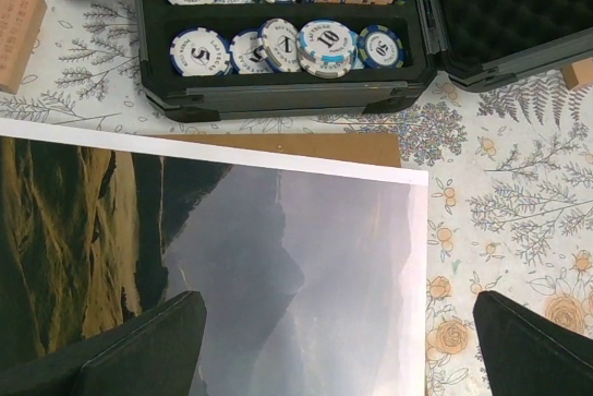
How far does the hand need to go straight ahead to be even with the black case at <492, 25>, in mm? 266 mm
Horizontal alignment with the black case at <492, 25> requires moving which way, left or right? right
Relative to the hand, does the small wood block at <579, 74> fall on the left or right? right
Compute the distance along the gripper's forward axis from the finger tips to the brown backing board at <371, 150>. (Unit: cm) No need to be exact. 22 cm
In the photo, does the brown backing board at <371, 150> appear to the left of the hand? no
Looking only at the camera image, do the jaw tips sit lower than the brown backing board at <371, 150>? yes
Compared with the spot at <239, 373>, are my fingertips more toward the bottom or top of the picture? top
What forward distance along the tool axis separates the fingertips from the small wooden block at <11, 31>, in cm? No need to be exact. 24 cm
